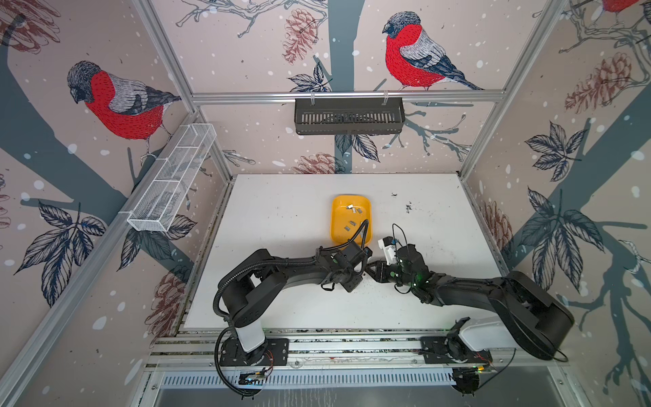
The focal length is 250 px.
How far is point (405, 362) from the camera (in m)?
0.74
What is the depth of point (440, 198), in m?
1.14
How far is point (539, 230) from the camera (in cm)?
79.4
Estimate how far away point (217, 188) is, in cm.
120.6
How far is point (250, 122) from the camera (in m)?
1.06
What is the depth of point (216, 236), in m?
1.02
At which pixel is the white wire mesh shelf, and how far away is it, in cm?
(172, 174), 80.6 cm
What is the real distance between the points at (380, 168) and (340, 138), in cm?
26.8
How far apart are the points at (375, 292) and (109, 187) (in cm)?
84.3
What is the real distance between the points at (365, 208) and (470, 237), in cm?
44.2
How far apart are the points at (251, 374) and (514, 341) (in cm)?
69.1
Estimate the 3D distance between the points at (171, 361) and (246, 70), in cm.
98.2
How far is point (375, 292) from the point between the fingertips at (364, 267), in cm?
9.4
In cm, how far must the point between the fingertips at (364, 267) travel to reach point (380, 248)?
9.8
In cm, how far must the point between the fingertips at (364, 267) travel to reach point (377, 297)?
11.2
